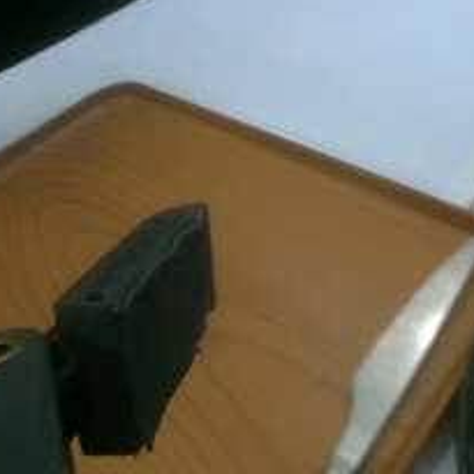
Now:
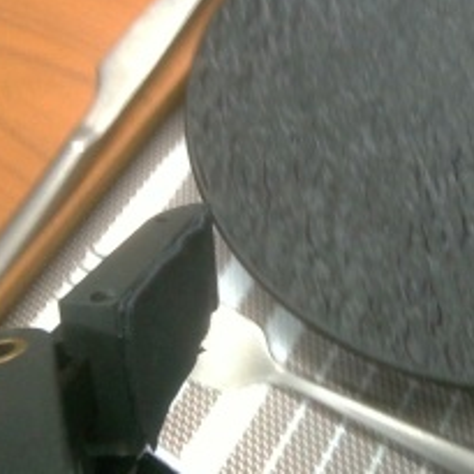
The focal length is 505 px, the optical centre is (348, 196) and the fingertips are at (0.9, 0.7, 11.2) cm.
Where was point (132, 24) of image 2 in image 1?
[382, 334]
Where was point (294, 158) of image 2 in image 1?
out of view
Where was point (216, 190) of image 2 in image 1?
out of view
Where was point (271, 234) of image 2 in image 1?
out of view
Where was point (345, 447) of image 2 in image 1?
out of view
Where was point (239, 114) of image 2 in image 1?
out of view
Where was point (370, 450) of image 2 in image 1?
out of view
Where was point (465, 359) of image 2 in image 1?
out of view
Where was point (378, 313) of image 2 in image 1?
out of view
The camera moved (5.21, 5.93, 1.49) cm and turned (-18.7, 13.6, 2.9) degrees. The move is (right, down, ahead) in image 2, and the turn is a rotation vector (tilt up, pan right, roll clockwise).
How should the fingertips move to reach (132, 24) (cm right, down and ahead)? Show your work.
Match in image 1: (382, 334)
Lens distortion: small
Corrected for the turn = (382, 334) rotated by (18.7, -13.6, -2.9) degrees = (264, 167)
Parallax in y = 167 - 24 = 143 px
Pixels from centre = 167 - 196 = -29 px
Depth = (focal length * move down - pixels from centre * move ahead) / parallax = (505 * 5.93 - (-29) * 1.49) / 143 = (2994.65 - (-43.21)) / 143 = 3037.86 / 143 = 21.2 cm
Right of the camera = (x - centre x) * depth / focal length = (132 - 348) * 21.2 / 505 = -9.1 cm
Down from the camera = (y - centre y) * depth / focal length = (24 - 196) * 21.2 / 505 = -7.2 cm
Offset = (right, down, depth) - fingertips = (-9.1, -7.2, 21.2) - (0.9, 0.7, 11.2) = (-10.0, -7.9, 10.0) cm
If I closed now, would that point be between the fingertips? no
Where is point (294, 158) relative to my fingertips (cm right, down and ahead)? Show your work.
Match in image 1: out of view, so can't triangulate
Depth: about 17.0 cm
Right of the camera = (x - centre x) * depth / focal length = (294 - 348) * 17.0 / 505 = -1.8 cm
Down from the camera = (y - centre y) * depth / focal length = (158 - 196) * 17.0 / 505 = -1.3 cm
Offset = (right, down, depth) - fingertips = (-1.8, -1.3, 17.0) - (0.9, 0.7, 11.2) = (-2.7, -2.0, 5.8) cm
If I closed now, would that point be between the fingertips? no
